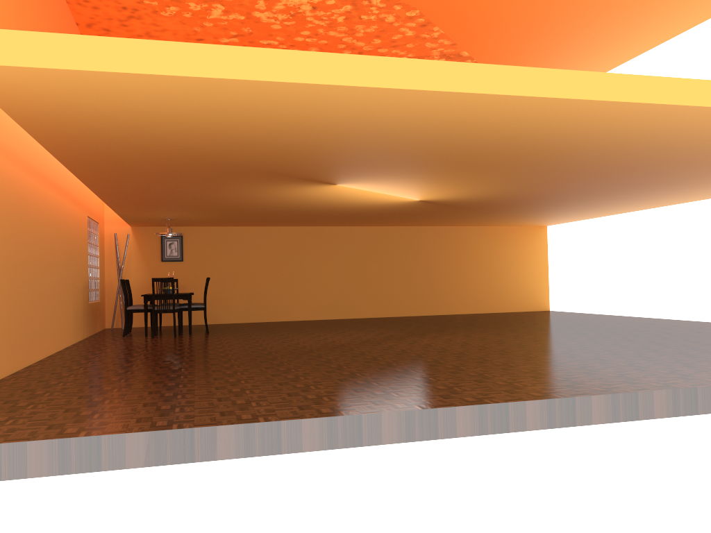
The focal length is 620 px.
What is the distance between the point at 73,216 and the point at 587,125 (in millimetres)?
6223

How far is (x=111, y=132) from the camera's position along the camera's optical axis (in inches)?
161

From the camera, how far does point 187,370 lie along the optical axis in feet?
16.4

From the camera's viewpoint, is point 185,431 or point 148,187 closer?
point 185,431

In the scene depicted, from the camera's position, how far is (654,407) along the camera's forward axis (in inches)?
143

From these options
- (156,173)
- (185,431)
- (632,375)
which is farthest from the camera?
(156,173)

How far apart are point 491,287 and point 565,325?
11.9ft

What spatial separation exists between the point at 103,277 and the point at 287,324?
3.15 meters

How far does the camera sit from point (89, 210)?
351 inches

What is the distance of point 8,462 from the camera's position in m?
2.77

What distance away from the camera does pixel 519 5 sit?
26.0ft

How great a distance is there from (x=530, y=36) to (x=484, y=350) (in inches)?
209

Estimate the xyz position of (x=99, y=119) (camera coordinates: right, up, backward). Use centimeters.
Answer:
(-156, 90, -376)

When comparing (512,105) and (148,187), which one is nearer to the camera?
(512,105)

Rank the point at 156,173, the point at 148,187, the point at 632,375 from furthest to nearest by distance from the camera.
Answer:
1. the point at 148,187
2. the point at 156,173
3. the point at 632,375

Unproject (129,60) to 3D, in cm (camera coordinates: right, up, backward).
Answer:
(-108, 99, -295)

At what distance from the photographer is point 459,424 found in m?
3.32

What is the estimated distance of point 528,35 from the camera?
891 cm

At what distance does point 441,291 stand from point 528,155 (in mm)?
6865

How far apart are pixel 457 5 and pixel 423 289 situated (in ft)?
17.8

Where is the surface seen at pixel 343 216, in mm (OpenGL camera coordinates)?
(-190, 788, -9638)

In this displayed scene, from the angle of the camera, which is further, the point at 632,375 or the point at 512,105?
the point at 632,375

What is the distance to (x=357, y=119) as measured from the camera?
3.89m
